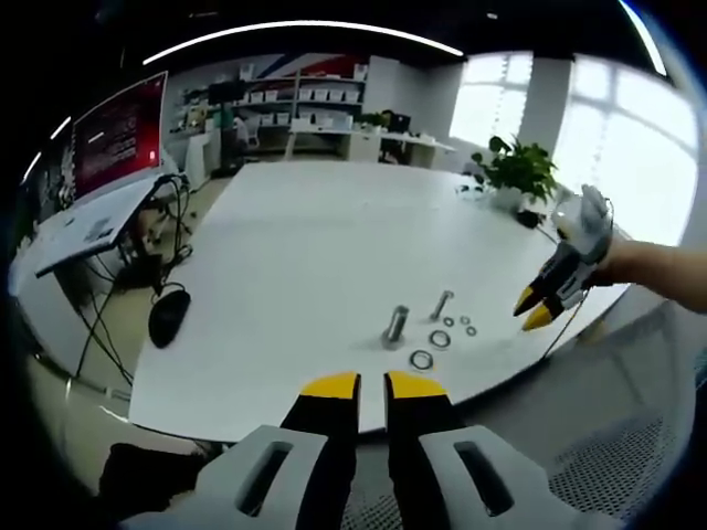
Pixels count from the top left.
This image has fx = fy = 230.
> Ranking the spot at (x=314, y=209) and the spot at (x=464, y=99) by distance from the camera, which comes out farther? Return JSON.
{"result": "spot at (x=464, y=99)"}
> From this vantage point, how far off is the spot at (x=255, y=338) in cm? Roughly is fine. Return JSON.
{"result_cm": 30}
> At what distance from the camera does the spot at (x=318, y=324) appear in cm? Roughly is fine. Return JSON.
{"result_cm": 34}
